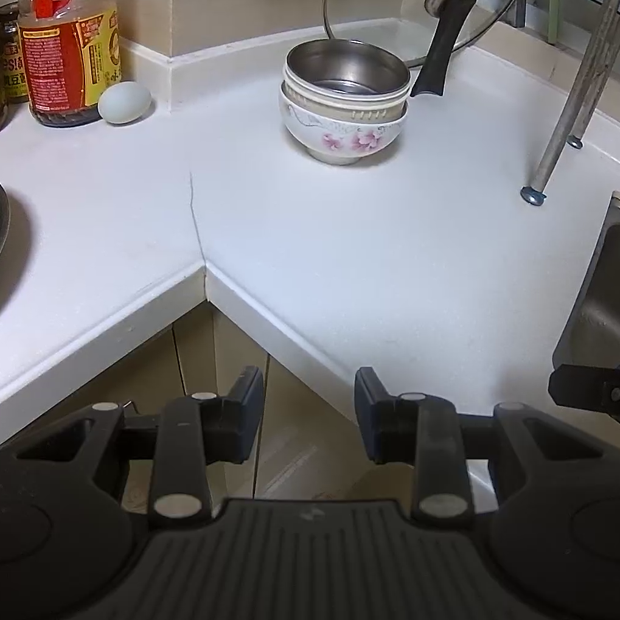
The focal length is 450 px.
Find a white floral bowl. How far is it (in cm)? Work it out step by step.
Location: (330, 140)
Endpoints: (285, 123), (395, 138)
Size in pixels = √((395 - 285)² + (138 - 123)²) = 111 px
Actual size ≈ 10.1 cm
Depth = focal length × actual size / size in pixels = 450 × 10.1 / 111 = 40.9 cm
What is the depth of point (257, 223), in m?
0.357
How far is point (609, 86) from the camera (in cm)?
54.4
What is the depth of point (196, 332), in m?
0.400
